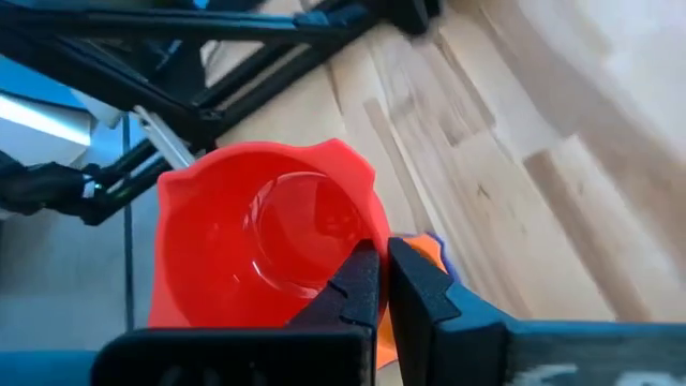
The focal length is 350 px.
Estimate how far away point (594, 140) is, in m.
0.263
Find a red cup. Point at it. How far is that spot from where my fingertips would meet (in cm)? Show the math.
Where the fingertips would meet: at (383, 253), depth ~ 10.9 cm
Red cup: at (272, 208), depth ~ 13.5 cm
Ahead = object depth - fingertip depth = 13.5 - 10.9 = 2.6 cm
Right of the fingertips ~ -4.1 cm
Down from the fingertips ~ -1.3 cm
Distance = sqrt(ahead**2 + right**2 + down**2) = sqrt(2.6**2 + (-4.1)**2 + (-1.3)**2) = 5.0 cm
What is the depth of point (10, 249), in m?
2.715
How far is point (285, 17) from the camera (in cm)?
36.6
